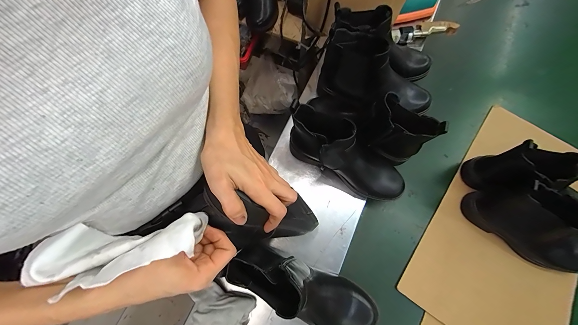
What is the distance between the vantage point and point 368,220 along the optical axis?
21.43 inches

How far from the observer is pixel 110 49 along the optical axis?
14.9cm

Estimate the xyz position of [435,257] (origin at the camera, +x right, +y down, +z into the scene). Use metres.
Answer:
(0.316, 0.205, 0.527)

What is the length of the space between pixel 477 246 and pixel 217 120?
1.969 ft

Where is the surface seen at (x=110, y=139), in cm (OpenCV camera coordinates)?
(-12.0, -1.5, 16.3)

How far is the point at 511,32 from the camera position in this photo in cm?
73.3

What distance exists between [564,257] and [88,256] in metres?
0.756

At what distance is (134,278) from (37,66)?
18.0 cm

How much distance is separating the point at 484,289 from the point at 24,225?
70.7cm

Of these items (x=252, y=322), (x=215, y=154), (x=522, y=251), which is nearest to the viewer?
(x=215, y=154)

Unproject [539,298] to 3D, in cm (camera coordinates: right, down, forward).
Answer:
(51.7, 27.9, 50.2)

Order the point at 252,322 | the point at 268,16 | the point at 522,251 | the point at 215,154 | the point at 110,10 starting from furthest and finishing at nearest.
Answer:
the point at 268,16 > the point at 522,251 > the point at 252,322 > the point at 215,154 > the point at 110,10

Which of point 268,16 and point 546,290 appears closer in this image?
point 546,290

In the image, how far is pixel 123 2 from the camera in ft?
0.480

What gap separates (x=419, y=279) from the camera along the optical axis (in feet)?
1.652

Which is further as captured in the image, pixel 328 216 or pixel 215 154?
pixel 328 216

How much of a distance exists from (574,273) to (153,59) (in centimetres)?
80.7

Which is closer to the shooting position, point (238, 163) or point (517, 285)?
point (238, 163)

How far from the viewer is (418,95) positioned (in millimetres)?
540

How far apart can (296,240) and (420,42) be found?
618mm

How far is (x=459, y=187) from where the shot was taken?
0.568m

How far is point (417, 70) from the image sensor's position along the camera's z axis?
56.7 centimetres

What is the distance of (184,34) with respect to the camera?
175 millimetres
